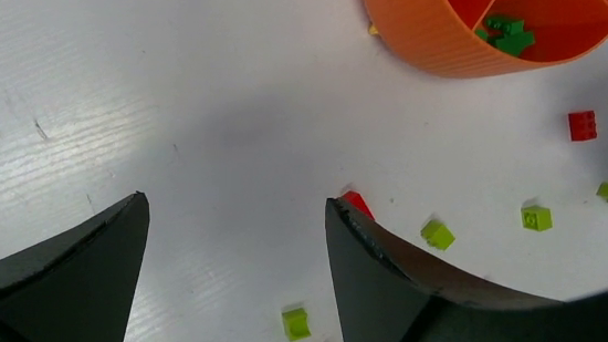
Query: For the small green lego at (437, 235), what's the left/right correction for the gripper?
Result: Right: 0.141 m.
Query: How much reach is still needed along the approach axis to get level with the small green lego at (437, 235)?
Result: Around 0.076 m.
Query: If we only count the gripper's forward direction, how far is the small red lego at (582, 122) from the fingertips?
Result: Around 0.165 m.
Query: Is the small red lego at (582, 122) leftward or rightward of the gripper?
Result: Right.
